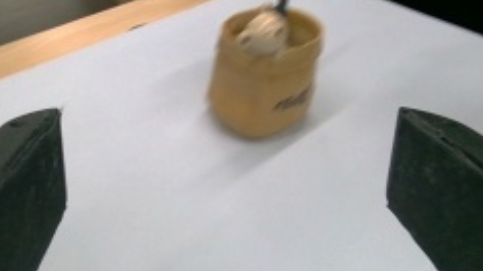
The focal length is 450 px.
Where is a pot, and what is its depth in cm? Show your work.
Pixel: (264, 76)
Endpoints: (215, 63), (312, 80)
Apparent size = √((312 − 215)² + (80 − 63)²) = 98 px
Physical size ≈ 7.3 cm
Distance = focal length × physical size / apparent size = 450 × 7.3 / 98 = 33.5 cm
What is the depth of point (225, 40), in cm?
31.8
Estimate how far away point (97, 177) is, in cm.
31.8
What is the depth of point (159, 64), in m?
0.433
